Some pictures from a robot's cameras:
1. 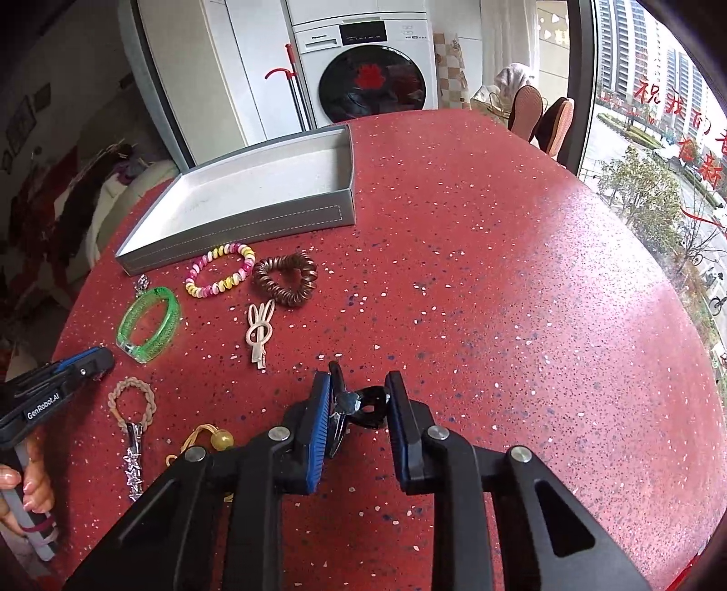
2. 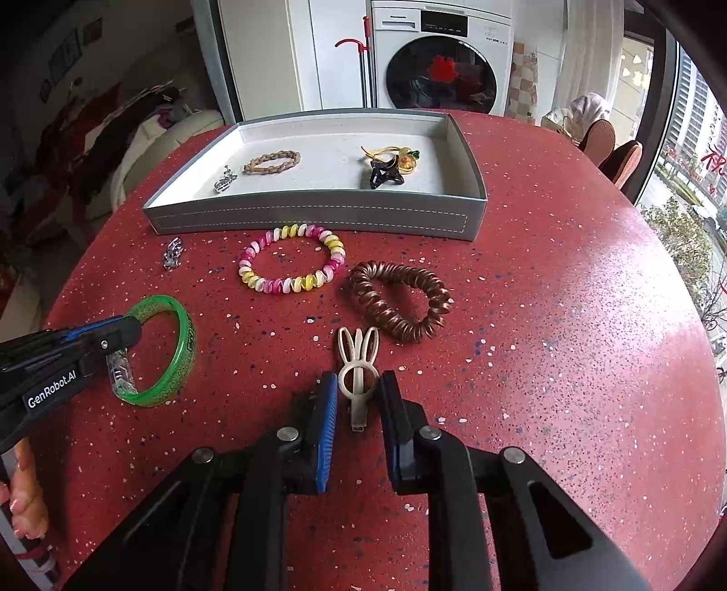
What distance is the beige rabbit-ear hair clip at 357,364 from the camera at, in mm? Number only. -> 132
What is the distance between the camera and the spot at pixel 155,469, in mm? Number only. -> 107
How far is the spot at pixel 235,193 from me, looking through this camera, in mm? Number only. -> 239
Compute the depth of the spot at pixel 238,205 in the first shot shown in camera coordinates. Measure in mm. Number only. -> 295
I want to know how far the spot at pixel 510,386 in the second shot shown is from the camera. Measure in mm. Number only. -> 125
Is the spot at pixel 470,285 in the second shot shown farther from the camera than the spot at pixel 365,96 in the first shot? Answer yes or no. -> No
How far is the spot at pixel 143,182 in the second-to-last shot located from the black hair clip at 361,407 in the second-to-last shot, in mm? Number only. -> 1180
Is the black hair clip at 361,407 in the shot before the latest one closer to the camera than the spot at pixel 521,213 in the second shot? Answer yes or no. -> Yes
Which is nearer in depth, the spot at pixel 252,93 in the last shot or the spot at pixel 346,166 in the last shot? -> spot at pixel 346,166 in the last shot
